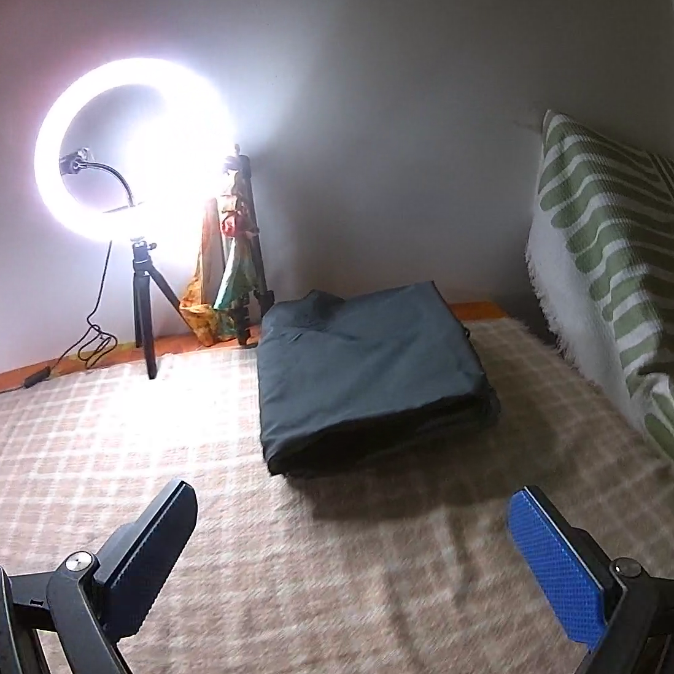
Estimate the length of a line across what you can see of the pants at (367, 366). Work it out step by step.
Actual size ≈ 23.3 cm
Opposite edges: (258, 401), (469, 334)
Size in the image = sqrt((469 - 258)^2 + (401 - 334)^2) = 221 px
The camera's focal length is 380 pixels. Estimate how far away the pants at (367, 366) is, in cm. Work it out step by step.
Depth = focal length * actual size / size in the image = 380 * 23.3 / 221 = 40.1 cm
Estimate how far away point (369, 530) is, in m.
0.299
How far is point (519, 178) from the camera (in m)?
0.660
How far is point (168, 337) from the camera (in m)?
0.620
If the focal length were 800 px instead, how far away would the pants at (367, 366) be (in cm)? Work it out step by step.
Depth = focal length * actual size / size in the image = 800 * 23.3 / 221 = 84.3 cm
